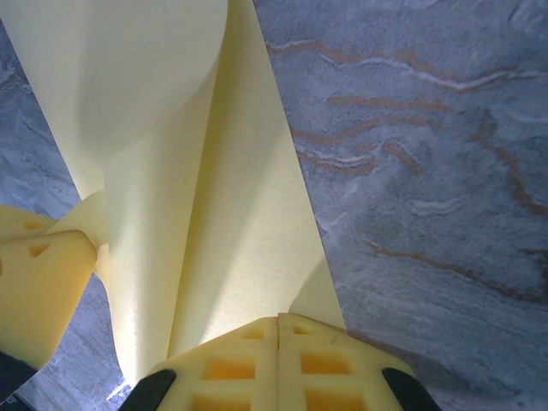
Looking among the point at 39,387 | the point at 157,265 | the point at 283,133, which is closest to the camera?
the point at 283,133

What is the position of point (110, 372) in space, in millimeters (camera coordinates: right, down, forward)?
(-89, 90, 178)

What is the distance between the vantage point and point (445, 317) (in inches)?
2.66

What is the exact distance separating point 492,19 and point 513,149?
20 millimetres

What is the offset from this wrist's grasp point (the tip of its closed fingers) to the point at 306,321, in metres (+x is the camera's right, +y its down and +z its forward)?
(0.007, -0.006, -0.008)

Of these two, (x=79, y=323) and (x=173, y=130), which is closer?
(x=173, y=130)

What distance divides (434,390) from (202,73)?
92mm

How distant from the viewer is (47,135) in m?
0.139

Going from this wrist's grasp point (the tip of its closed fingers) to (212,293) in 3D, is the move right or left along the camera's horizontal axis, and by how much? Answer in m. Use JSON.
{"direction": "left", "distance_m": 0.021}

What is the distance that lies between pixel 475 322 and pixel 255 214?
53 mm

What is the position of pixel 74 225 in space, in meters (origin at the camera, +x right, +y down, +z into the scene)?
(-0.067, 0.007, 0.110)

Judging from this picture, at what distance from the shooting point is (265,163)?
8.1cm

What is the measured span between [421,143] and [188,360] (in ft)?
0.203

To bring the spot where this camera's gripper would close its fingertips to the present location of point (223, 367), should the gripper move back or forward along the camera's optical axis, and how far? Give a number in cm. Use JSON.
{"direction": "back", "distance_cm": 2.1}

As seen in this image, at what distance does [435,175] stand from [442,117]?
1.0 cm

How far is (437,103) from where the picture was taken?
57 millimetres

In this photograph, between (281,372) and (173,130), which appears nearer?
(281,372)

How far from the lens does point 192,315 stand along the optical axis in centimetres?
11.4

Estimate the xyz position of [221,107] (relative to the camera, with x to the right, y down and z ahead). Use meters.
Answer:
(-0.013, -0.024, 0.083)

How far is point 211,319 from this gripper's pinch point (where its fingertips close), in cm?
2.8

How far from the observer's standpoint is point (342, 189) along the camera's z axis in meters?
0.072

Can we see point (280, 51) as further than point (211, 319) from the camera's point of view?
No

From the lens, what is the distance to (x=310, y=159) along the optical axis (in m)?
0.074

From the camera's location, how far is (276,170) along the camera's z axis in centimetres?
8.0

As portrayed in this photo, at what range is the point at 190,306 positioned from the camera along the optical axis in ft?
0.369

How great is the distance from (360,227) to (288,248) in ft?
0.067

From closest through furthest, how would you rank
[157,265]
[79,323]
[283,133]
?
[283,133] → [157,265] → [79,323]
